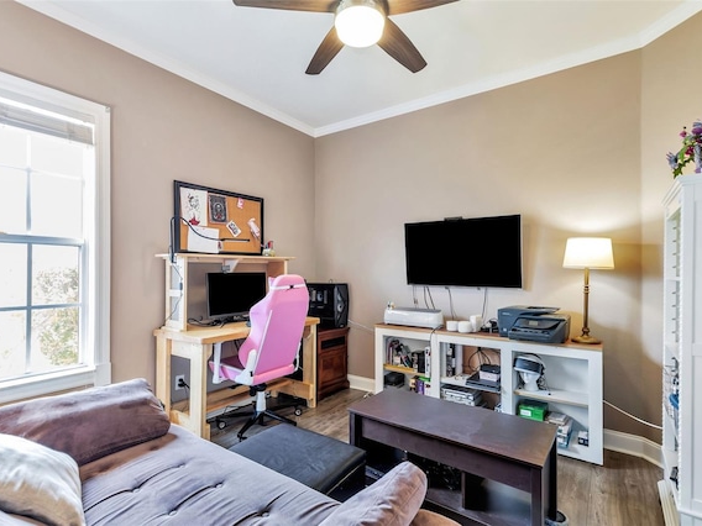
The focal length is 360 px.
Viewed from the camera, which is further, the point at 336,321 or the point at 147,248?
the point at 336,321

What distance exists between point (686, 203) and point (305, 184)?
3226mm

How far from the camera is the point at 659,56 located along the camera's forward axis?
7.36ft

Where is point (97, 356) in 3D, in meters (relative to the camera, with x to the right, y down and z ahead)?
(-1.63, 0.60, 2.34)

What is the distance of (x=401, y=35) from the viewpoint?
6.24ft

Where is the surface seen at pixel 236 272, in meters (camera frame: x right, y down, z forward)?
(-1.00, 0.08, 3.15)

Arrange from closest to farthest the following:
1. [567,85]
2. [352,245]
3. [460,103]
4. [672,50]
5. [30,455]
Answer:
[30,455]
[672,50]
[567,85]
[460,103]
[352,245]

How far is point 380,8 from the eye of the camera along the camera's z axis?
1689mm

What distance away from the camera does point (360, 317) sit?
370cm

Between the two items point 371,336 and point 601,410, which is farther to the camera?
point 371,336

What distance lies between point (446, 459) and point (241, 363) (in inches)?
61.7

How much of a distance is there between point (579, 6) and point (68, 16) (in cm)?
307

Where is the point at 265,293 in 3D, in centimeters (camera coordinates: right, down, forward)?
(-78, 28, 328)

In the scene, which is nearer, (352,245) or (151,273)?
(151,273)

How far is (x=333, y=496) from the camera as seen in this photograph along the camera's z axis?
57.2 inches

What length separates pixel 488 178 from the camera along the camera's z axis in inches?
117

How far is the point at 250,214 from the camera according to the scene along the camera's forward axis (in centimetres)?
331

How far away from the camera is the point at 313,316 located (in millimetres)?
3694

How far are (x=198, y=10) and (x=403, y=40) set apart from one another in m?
1.27

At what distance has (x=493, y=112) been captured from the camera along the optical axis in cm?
296

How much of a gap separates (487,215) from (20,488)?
303cm

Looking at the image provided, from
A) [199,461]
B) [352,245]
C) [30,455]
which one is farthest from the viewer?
[352,245]

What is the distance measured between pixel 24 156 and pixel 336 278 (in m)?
2.61
